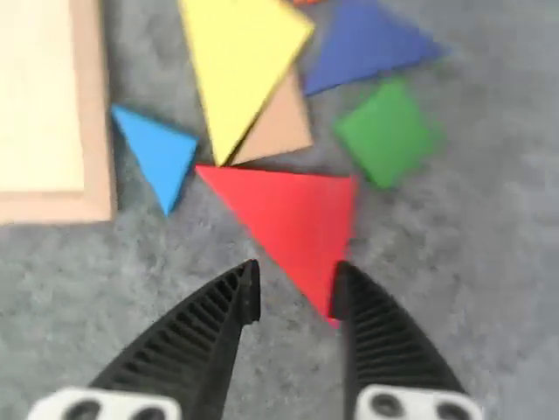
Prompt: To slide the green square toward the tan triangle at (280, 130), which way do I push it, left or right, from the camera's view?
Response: left

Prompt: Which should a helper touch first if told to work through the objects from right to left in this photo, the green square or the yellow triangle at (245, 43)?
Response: the green square

